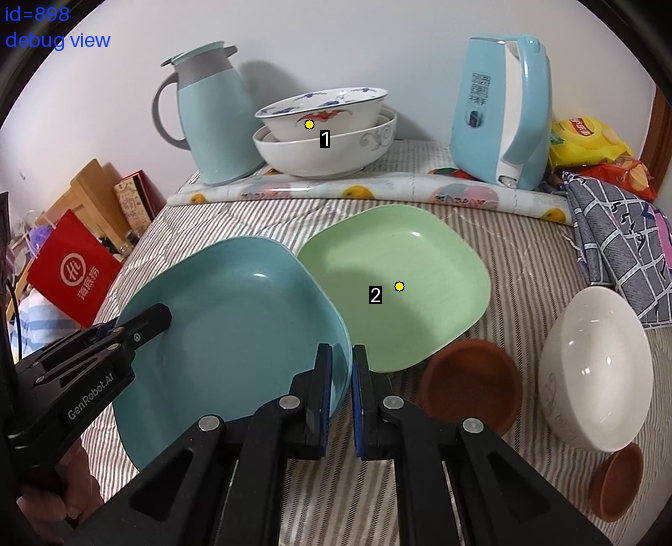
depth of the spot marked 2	22.0 cm.
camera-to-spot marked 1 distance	24.2 cm.
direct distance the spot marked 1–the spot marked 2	19.8 cm.
